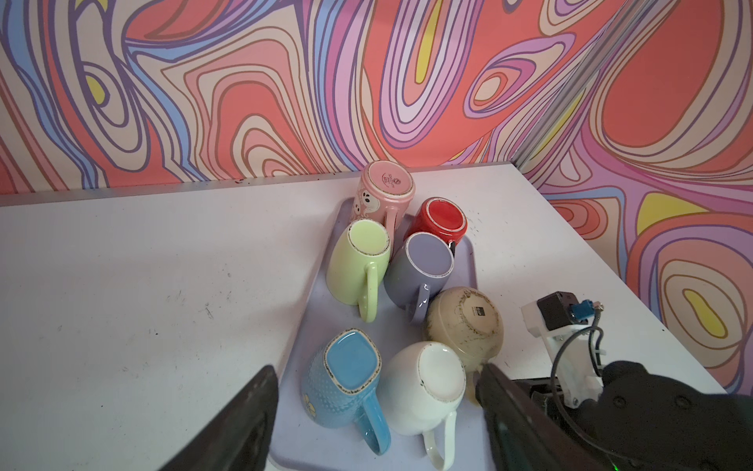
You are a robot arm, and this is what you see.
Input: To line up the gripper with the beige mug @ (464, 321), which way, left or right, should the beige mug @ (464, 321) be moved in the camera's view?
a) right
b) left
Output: b
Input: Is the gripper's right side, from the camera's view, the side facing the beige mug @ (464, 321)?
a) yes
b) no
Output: a
